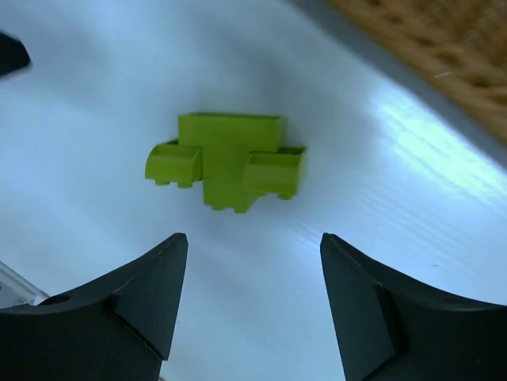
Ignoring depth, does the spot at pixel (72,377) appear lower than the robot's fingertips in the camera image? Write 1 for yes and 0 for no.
1
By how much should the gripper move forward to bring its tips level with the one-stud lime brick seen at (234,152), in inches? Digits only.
2.5
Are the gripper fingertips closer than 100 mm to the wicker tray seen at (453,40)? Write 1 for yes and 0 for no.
0
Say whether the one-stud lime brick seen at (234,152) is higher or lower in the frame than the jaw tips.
higher
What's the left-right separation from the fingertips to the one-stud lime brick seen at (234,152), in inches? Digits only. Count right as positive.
-0.4
